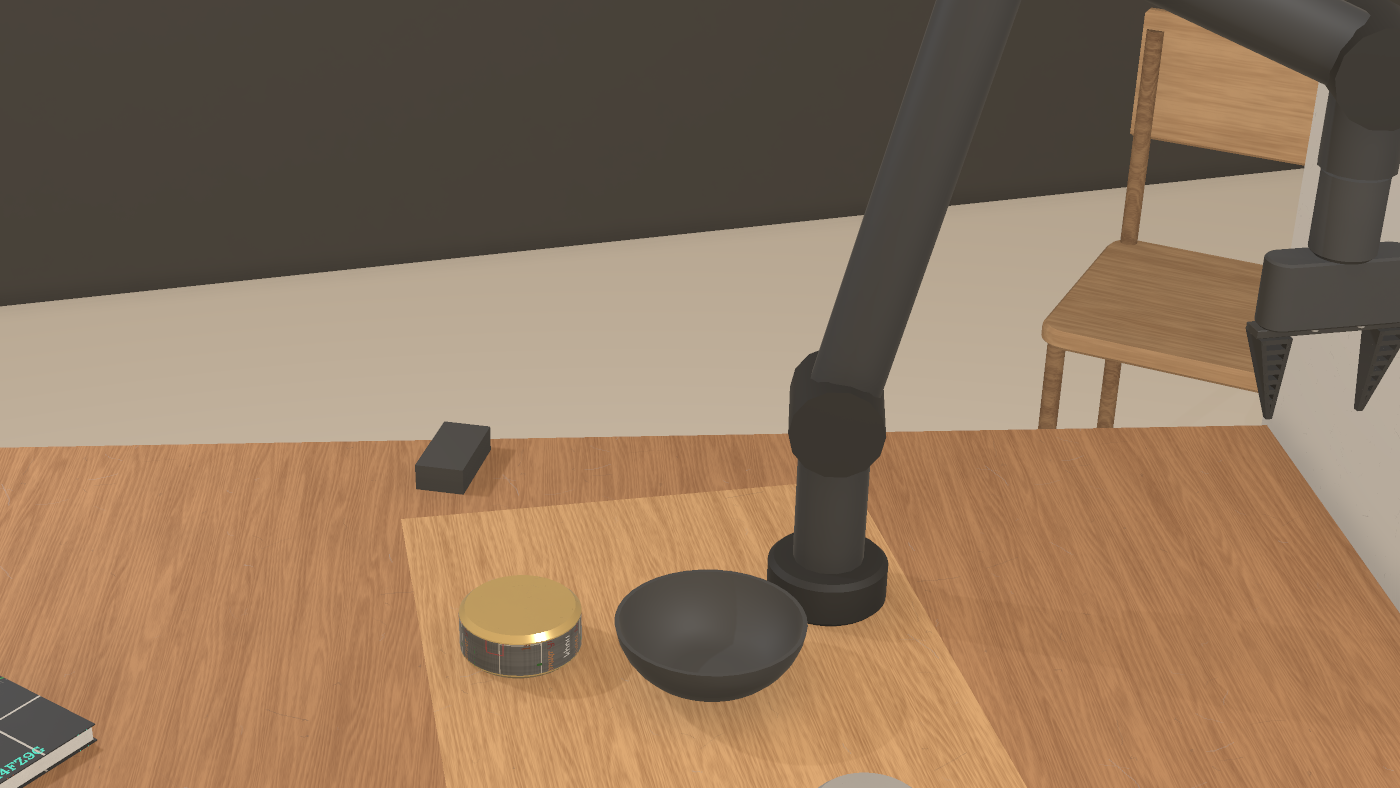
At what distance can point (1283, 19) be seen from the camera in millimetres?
1246

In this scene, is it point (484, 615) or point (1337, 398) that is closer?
point (484, 615)

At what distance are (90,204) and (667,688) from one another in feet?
9.997

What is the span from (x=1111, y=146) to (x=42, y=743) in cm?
386.3

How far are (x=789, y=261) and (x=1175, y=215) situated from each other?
3.172 ft

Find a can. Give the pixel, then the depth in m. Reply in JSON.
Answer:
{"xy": [520, 626], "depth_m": 1.375}

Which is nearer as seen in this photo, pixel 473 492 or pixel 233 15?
pixel 473 492

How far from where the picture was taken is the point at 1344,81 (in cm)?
125.0

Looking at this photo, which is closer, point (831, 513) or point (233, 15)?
point (831, 513)

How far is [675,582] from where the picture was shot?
1.422 m

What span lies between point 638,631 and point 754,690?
104 millimetres

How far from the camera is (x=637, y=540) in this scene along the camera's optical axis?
5.076ft

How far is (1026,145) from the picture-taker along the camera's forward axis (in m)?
4.716

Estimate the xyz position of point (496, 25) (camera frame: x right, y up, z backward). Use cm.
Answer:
(-42.1, 76.3, -417.8)

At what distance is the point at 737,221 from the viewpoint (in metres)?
4.560

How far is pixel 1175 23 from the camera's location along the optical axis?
3.155m

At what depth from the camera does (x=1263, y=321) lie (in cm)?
134.2

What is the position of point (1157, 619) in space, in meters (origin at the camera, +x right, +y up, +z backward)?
(0.332, -0.164, -1.465)
